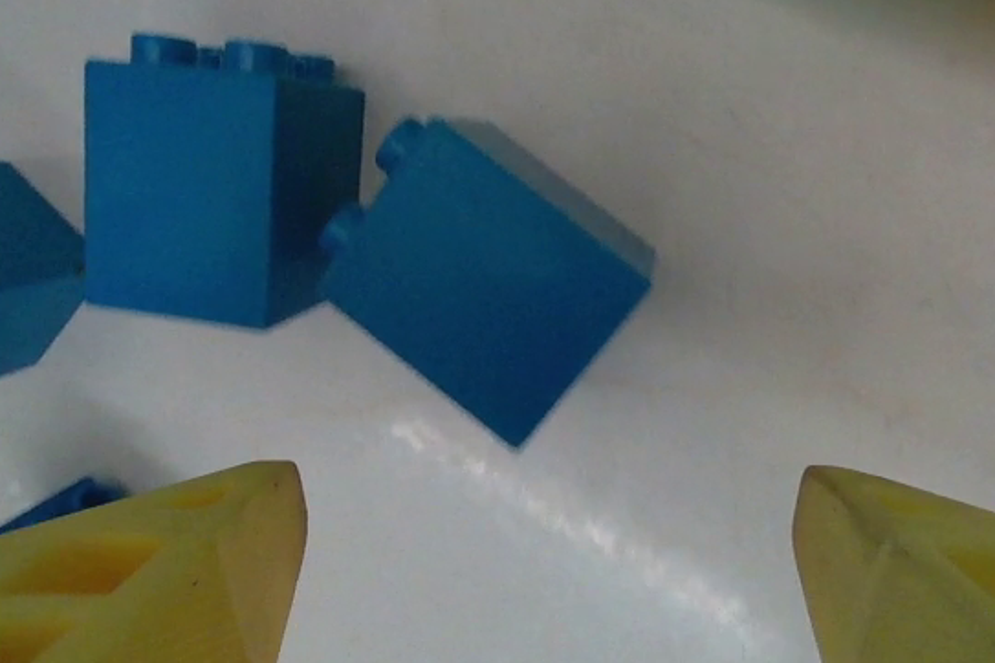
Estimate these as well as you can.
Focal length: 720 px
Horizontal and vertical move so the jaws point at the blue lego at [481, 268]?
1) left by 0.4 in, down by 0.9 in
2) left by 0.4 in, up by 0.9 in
2

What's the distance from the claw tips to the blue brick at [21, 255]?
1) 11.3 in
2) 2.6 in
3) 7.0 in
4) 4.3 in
4

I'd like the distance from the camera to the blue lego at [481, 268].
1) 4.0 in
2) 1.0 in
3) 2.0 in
1

